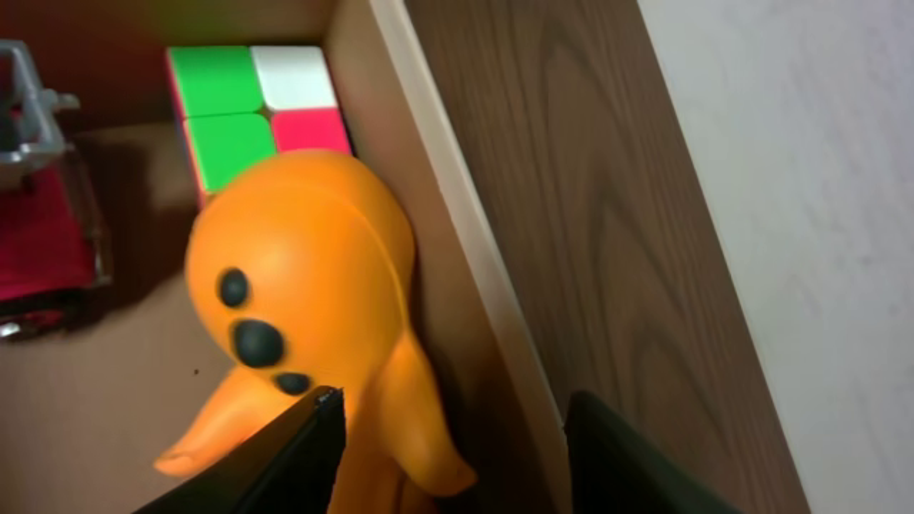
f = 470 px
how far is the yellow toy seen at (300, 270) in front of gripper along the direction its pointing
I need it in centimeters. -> 3.4 centimeters
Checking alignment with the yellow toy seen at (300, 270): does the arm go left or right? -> left
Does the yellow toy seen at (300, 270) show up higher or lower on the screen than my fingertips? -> higher
